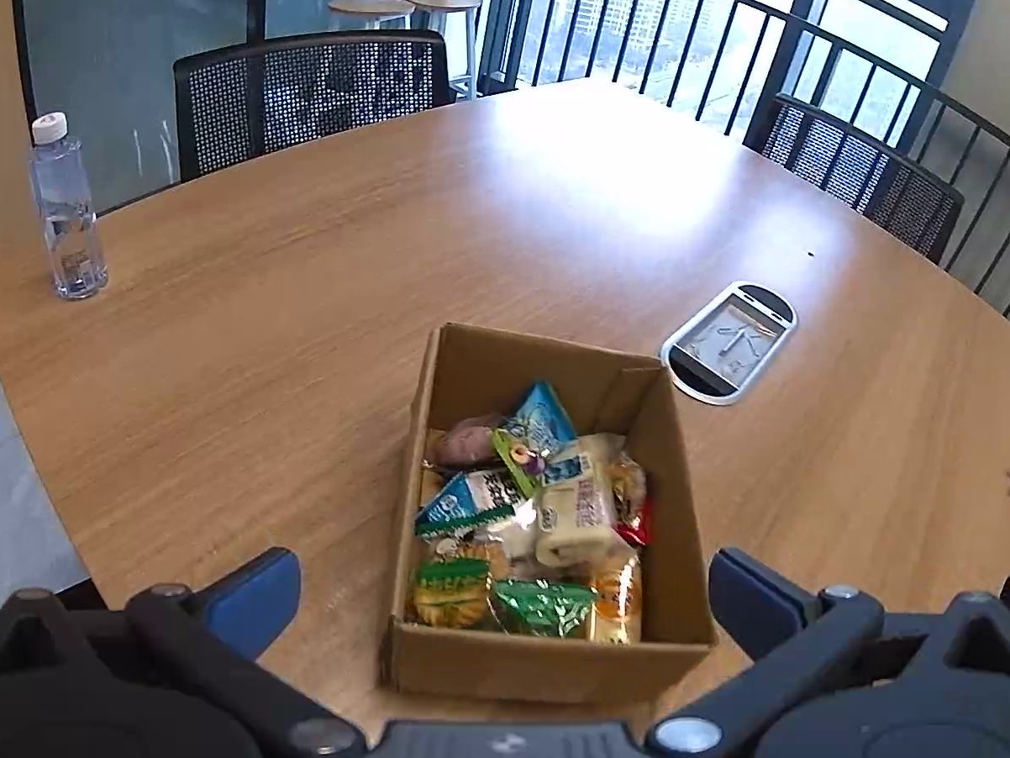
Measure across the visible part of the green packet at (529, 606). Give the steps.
True size: about 5.0 cm
Edge pixels: (490, 602), (590, 613)
Size in the image = sqrt((590 - 490)^2 + (613 - 602)^2) = 101 px
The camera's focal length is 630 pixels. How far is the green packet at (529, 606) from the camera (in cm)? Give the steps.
Depth = focal length * true size / size in the image = 630 * 5.0 / 101 = 31.2 cm
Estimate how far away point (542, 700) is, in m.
0.33
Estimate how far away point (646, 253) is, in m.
0.68
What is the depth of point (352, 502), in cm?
40.3
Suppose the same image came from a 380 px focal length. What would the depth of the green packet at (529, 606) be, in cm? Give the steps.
Depth = focal length * true size / size in the image = 380 * 5.0 / 101 = 18.8 cm
